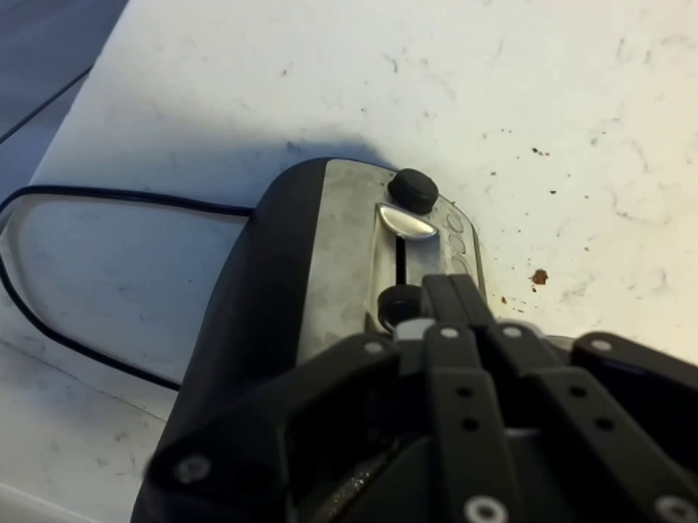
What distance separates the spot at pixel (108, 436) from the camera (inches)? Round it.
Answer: 20 inches
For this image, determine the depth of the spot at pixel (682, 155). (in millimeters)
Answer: 328 millimeters
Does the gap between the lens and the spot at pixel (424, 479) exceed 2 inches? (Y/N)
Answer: Y
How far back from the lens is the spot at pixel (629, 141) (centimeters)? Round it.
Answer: 32 centimeters
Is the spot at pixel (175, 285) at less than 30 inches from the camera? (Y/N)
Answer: Y
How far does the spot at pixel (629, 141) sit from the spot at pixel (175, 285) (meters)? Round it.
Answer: 0.33 meters
